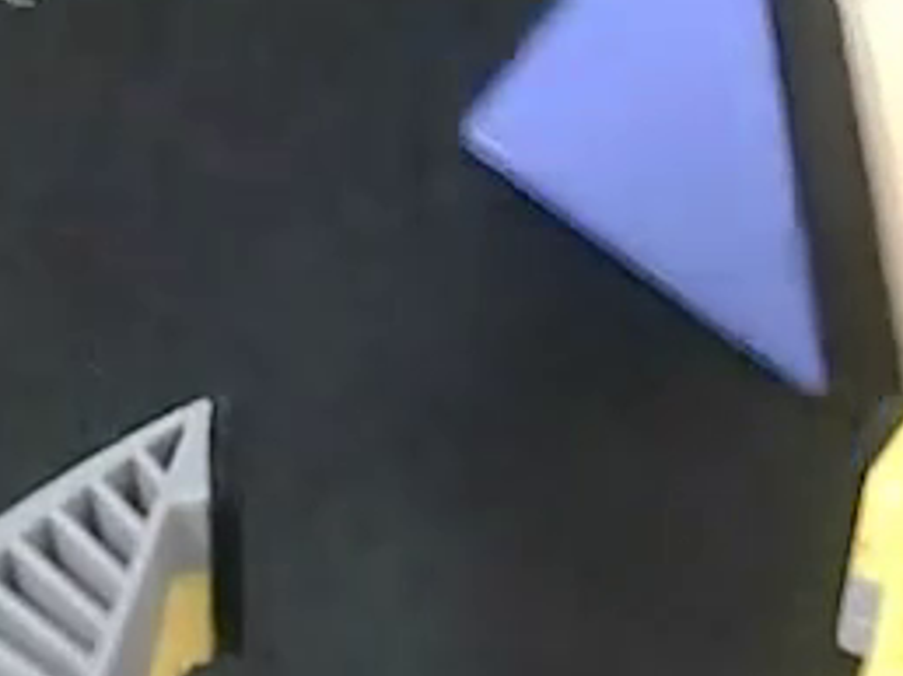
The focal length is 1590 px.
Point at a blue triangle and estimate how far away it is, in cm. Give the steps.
Location: (638, 120)
Edges: (467, 142), (779, 94)
Size in pixels = sqrt((779 - 467)**2 + (142 - 94)**2) = 316 px
True size ~ 3.4 cm
Depth = focal length * true size / size in pixels = 1590 * 3.4 / 316 = 17.1 cm
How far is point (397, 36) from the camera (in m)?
0.181
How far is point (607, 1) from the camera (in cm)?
17.4
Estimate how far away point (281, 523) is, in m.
0.176
